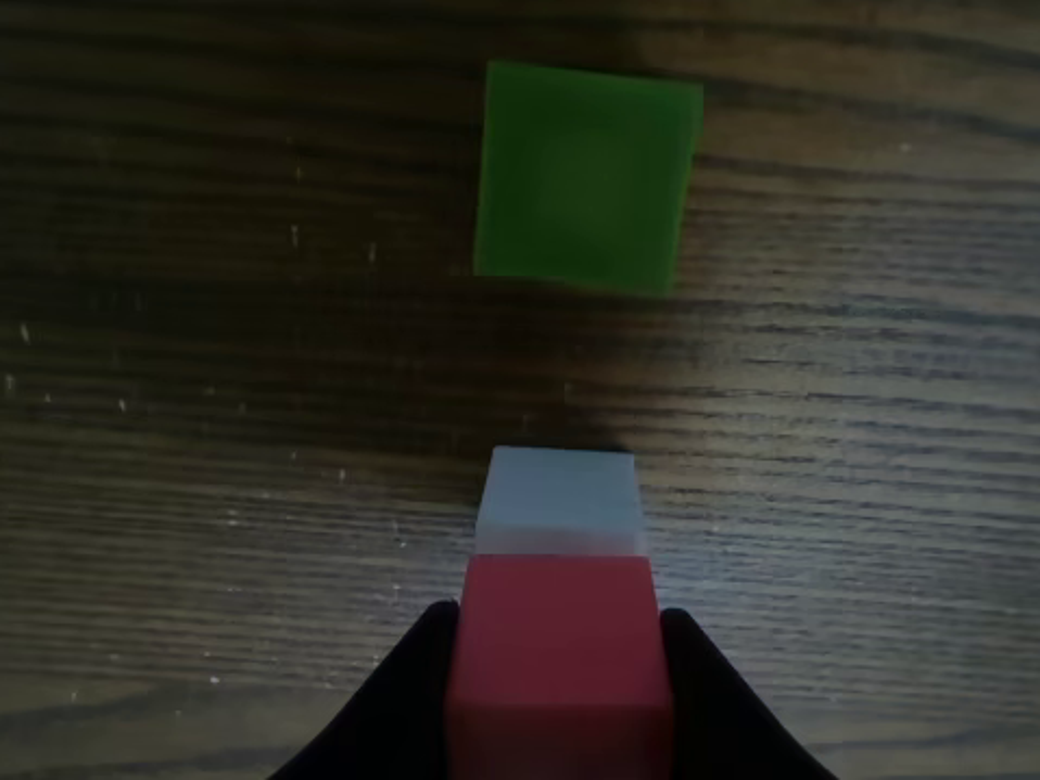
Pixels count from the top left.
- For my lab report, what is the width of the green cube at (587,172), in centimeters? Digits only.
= 2.5
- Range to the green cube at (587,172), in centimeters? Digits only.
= 8.7
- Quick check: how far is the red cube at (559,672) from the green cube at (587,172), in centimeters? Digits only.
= 6.0
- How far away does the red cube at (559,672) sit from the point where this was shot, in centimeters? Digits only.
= 8.1
